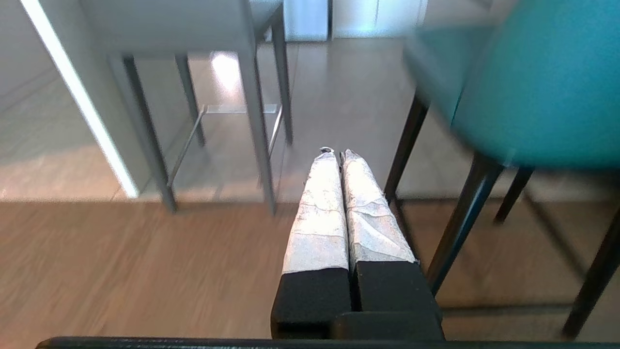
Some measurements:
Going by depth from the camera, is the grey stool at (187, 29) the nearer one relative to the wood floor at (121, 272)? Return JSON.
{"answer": true}

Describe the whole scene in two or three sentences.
The camera looks down past a gripper with two light, wrapped fingertips on black bases. Ahead are a grey stool on the left and a teal seat with dark legs on the right. The floor is brown wood in front and grey, shiny flooring further back.

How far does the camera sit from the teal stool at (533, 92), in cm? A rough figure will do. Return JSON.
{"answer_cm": 33}

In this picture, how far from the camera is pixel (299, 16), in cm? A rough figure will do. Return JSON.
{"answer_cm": 235}

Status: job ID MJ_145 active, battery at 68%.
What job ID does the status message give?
The job ID is MJ_145.

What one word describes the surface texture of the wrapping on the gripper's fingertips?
Wrinkled

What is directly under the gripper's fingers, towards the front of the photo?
The brown wood floor is under the gripper's fingers.

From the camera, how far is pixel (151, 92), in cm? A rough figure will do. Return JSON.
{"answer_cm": 124}

